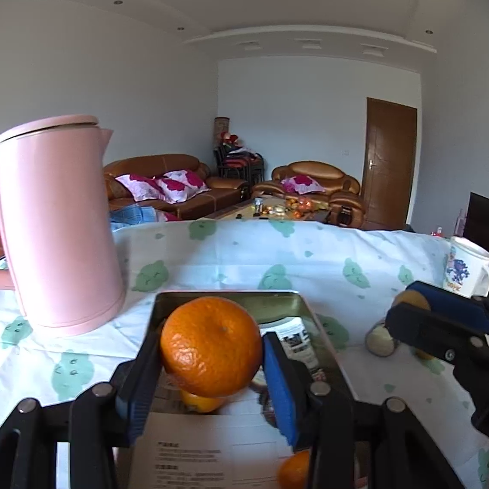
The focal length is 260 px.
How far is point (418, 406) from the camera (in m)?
0.162
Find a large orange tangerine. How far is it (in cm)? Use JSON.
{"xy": [212, 346], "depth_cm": 10.0}
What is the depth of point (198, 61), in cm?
329.2
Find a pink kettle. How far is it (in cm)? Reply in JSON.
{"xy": [56, 232], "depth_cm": 22.2}
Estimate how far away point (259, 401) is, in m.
0.191
